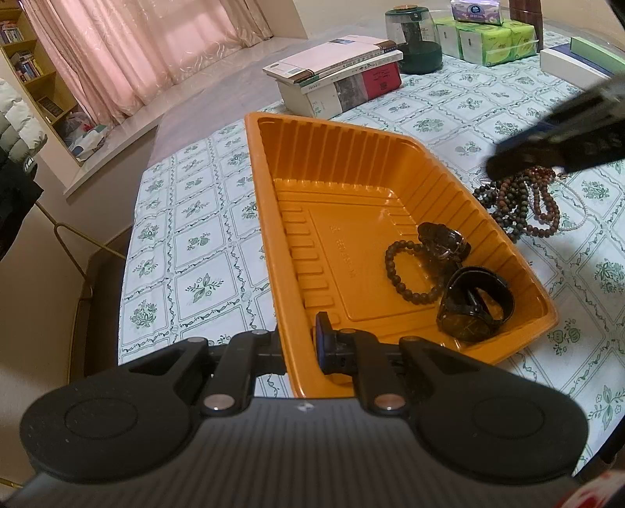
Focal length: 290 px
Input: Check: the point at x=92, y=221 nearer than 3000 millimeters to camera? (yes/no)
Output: Yes.
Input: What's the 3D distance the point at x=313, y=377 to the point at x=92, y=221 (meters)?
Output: 1.689 meters.
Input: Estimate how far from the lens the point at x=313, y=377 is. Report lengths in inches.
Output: 3.7 inches.
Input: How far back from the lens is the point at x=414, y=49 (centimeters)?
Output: 50.2 centimeters.
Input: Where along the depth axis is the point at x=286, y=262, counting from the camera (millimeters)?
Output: 134 millimeters.
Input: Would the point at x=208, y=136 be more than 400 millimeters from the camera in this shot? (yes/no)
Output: Yes.
